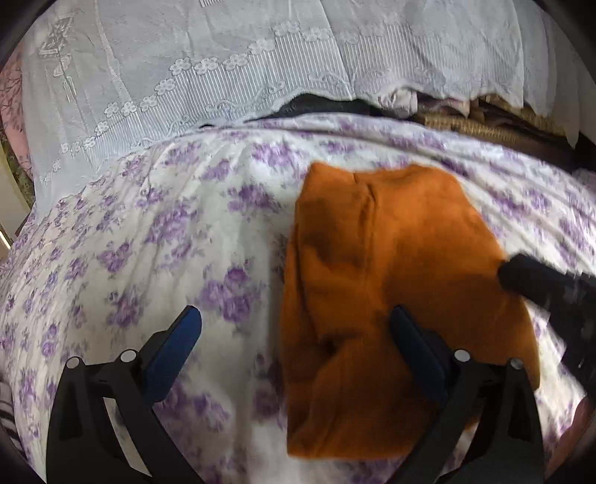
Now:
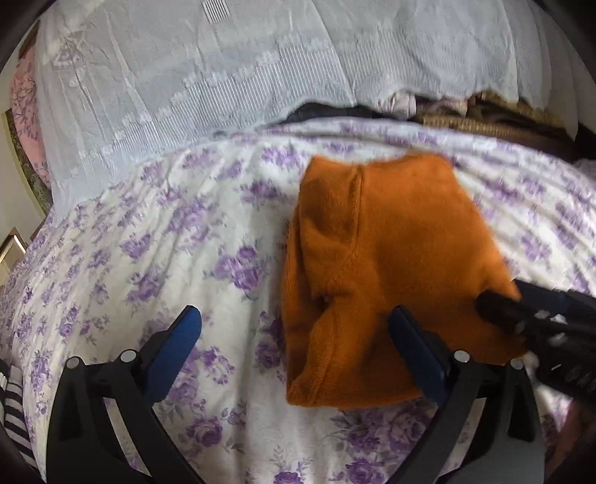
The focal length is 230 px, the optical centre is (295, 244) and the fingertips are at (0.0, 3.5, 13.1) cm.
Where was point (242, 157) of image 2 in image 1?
[230, 154]
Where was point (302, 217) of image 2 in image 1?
[302, 239]
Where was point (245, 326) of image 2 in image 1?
[238, 368]
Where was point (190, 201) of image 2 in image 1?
[171, 206]
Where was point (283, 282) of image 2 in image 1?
[281, 314]
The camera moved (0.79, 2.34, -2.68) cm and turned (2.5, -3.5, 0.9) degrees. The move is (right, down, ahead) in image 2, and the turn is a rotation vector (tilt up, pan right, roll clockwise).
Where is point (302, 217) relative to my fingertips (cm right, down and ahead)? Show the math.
In image 1: (302, 239)
Lens distortion: small
With the camera's turn undone = (302, 239) rotated by (-2.5, 3.5, -0.9) degrees = (316, 249)
Parallax in y = 249 - 217 = 32 px
Pixels from centre = 249 - 244 = 5 px
Depth = (focal length · move down - pixels from centre · move ahead) / parallax = (230 · 2.34 - 5 · (-2.68)) / 32 = (538.2 - (-13.4)) / 32 = 551.6 / 32 = 17.2 cm
Right of the camera = (x - centre x) · depth / focal length = (302 - 295) · 17.2 / 230 = 0.5 cm
Down from the camera = (y - centre y) · depth / focal length = (217 - 244) · 17.2 / 230 = -2.0 cm
From the fingertips = (right, down, depth) - fingertips = (0.5, -2.0, 17.2) - (0.0, 3.5, 13.1) = (0.5, -5.5, 4.1) cm
Is that point where the fingertips would close? no
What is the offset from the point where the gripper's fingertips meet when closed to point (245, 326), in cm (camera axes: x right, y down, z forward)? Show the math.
In image 1: (238, 368)
Lens distortion: too large to triangulate
Depth by eye ≈ 14.0 cm
Right of the camera ≈ -3.2 cm
Down from the camera ≈ 5.3 cm
From the fingertips = (right, down, depth) - fingertips = (-3.2, 5.3, 14.0) - (0.0, 3.5, 13.1) = (-3.2, 1.8, 0.9) cm
Is that point where the fingertips would close? no
